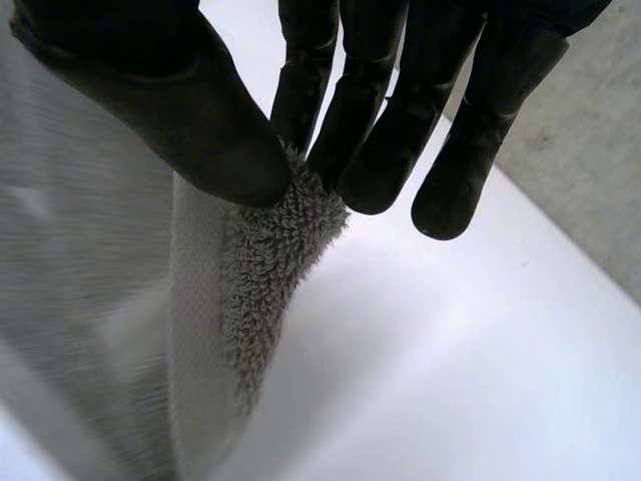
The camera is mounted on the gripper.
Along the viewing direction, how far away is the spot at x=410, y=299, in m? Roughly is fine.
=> Estimated at 0.34 metres.
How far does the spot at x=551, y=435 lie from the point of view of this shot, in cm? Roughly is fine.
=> Somewhere near 32 centimetres.
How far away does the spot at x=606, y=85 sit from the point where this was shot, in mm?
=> 518 millimetres from the camera.
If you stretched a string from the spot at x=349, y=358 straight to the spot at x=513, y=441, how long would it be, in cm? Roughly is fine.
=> About 14 centimetres.
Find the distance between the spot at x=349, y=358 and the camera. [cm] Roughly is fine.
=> The camera is 28 centimetres from the spot at x=349, y=358.
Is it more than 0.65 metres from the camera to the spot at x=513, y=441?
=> no
